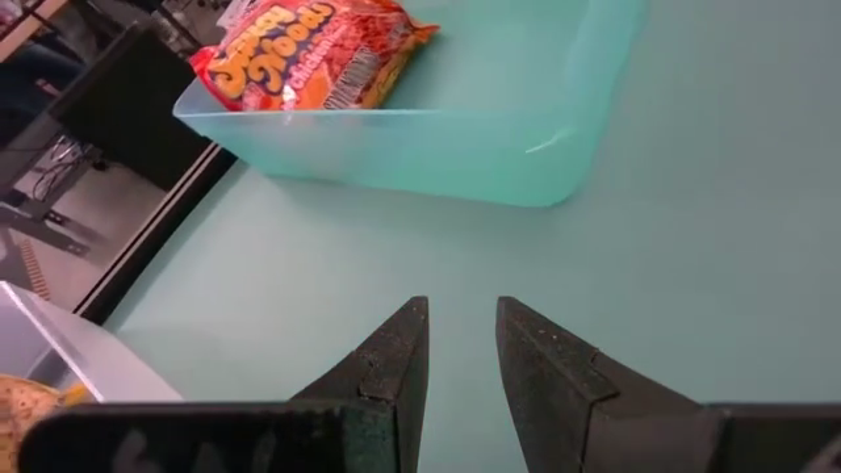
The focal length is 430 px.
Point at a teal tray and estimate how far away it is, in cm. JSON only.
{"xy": [482, 132], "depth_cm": 15.2}
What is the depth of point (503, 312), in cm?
9.6
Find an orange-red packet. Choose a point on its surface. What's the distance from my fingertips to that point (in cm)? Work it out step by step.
Where the fingertips would meet: at (463, 314), depth ≈ 11.0 cm
Orange-red packet: at (313, 53), depth ≈ 26.2 cm
Forward = object depth − fingertip depth = 26.2 − 11.0 = 15.2 cm
Right of the fingertips ≈ -7.9 cm
Down from the fingertips ≈ -13.5 cm
Straight-line distance = √(forward² + right² + down²) = √(15.2² + (-7.9)² + (-13.5)²) = 21.8 cm
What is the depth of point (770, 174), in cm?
15.2
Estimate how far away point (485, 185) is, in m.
0.190
